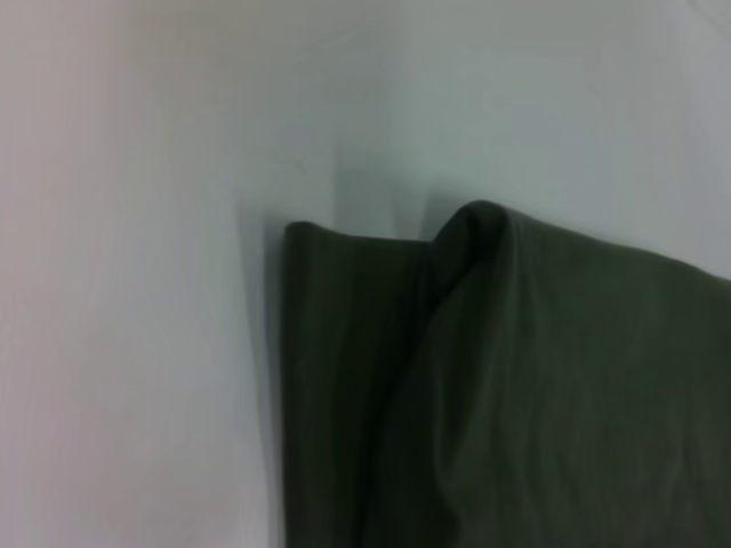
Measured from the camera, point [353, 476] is 0.235 m away.
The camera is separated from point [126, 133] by 0.202 m.
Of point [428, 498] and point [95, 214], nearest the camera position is point [95, 214].
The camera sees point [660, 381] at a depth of 0.368 m.
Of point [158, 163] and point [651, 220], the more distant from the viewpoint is point [651, 220].
